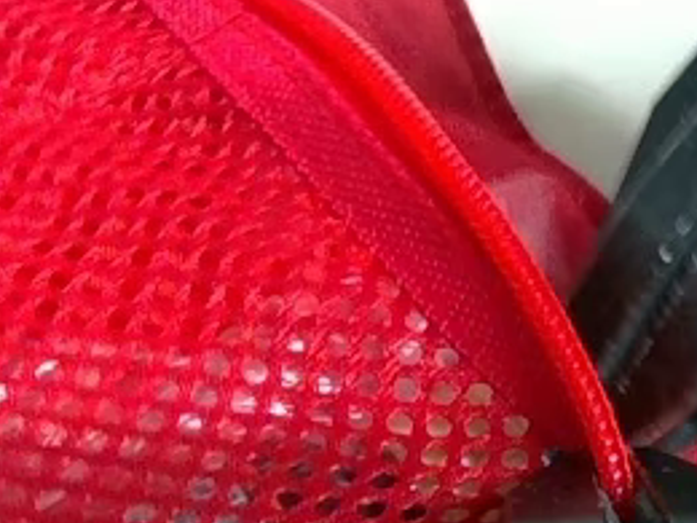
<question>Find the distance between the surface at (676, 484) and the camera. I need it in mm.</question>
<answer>79mm</answer>
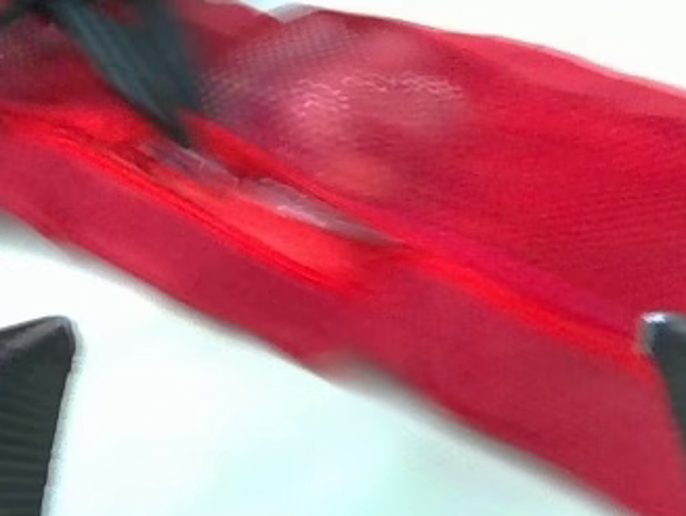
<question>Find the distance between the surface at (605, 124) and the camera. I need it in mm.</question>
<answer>296mm</answer>
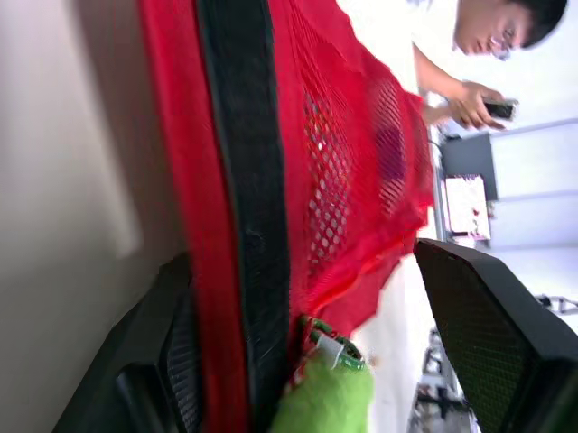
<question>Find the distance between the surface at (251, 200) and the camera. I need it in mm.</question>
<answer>74mm</answer>
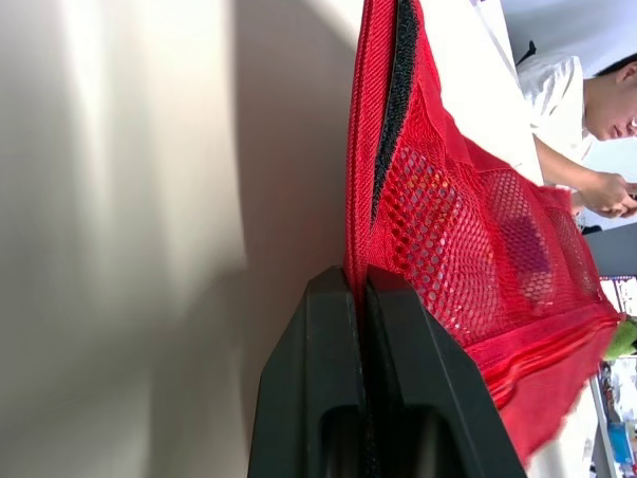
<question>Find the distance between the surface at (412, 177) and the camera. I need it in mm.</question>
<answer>124mm</answer>
